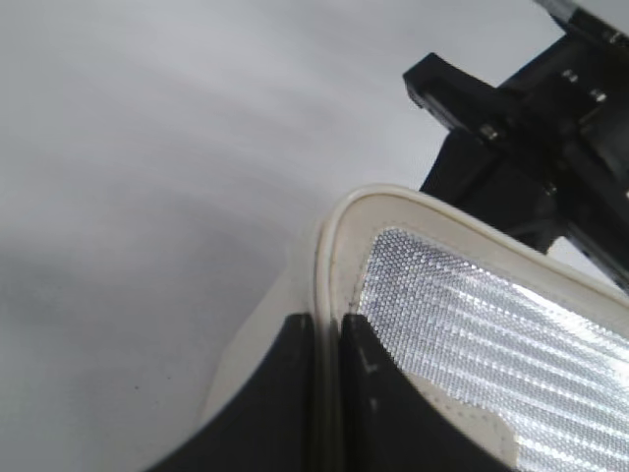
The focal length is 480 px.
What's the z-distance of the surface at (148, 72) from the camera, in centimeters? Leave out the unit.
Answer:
30.6
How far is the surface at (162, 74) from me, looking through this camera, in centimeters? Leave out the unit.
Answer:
30.9
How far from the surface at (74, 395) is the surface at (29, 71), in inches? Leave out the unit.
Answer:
7.3
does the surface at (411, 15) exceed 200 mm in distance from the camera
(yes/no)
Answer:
Yes.
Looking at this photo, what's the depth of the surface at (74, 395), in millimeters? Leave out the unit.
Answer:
218
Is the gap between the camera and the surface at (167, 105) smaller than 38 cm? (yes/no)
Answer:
Yes.
